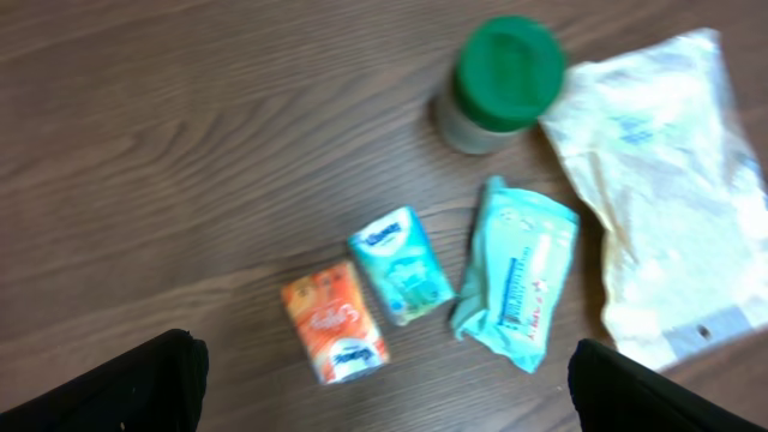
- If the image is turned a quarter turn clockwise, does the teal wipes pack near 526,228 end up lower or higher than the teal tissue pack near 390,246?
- lower
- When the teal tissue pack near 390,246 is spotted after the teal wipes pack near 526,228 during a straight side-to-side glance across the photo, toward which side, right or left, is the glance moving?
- left
